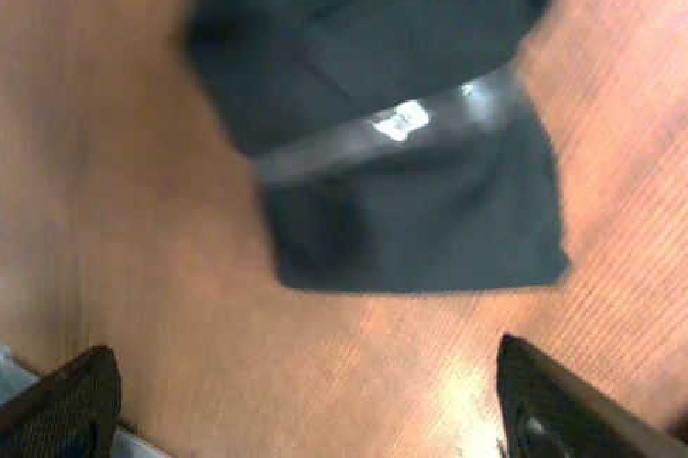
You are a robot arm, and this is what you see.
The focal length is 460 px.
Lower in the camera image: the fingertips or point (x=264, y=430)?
point (x=264, y=430)
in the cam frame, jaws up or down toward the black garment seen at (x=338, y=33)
up
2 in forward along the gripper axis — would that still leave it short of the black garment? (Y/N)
Y
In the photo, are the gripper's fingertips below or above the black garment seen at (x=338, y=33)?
below
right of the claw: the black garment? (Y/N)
Y
